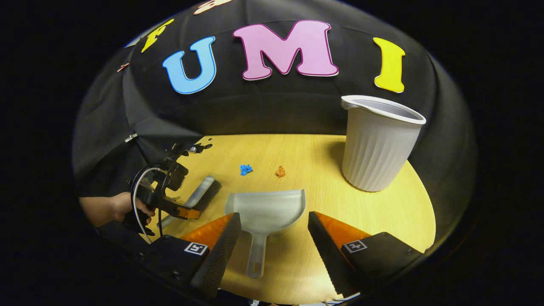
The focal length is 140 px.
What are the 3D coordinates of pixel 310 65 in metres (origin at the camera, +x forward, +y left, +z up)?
(0.385, -0.140, 0.386)

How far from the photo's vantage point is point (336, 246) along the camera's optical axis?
69 millimetres

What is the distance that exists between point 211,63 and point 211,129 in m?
0.425

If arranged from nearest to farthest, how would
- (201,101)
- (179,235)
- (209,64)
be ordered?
(179,235) → (209,64) → (201,101)

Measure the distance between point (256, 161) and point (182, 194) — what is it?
1.031ft

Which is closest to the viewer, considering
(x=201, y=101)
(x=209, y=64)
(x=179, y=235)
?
(x=179, y=235)

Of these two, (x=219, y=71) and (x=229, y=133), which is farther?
(x=229, y=133)

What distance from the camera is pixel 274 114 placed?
58.4cm

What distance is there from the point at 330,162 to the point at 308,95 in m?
0.312

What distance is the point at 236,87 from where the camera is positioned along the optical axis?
511 mm

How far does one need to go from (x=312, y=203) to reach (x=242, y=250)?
0.219m

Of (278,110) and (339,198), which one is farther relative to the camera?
(278,110)

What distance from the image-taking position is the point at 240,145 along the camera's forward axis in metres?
0.648

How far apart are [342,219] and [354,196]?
0.085 metres

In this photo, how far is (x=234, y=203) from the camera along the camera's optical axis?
0.343 metres

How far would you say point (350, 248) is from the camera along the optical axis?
0.189 ft

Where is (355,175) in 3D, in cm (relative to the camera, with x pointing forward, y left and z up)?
(31.6, -22.2, -5.8)

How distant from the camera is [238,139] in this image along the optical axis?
0.702 meters

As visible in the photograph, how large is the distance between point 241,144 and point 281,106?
0.281 meters

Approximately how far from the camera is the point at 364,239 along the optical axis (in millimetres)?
63

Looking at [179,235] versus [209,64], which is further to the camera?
[209,64]

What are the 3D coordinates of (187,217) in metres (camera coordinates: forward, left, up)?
(0.250, 0.206, -0.169)

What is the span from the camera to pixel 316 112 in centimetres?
53.6
